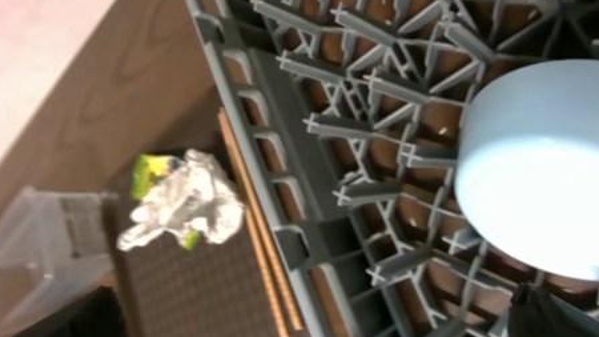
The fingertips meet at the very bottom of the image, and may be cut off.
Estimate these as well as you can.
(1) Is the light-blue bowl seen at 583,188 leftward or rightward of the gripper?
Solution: right
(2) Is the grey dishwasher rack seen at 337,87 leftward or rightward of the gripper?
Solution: right
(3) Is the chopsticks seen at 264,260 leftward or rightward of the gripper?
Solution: left
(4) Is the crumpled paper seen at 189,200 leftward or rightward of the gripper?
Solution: left
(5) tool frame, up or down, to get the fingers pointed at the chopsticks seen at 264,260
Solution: down
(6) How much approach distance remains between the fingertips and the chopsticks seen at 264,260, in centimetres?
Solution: 27.9cm
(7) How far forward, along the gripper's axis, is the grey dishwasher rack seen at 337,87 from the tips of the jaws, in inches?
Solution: 11.3in
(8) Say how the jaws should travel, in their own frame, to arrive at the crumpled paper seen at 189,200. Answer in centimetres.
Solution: left 12.3cm; down 14.7cm; forward 31.9cm
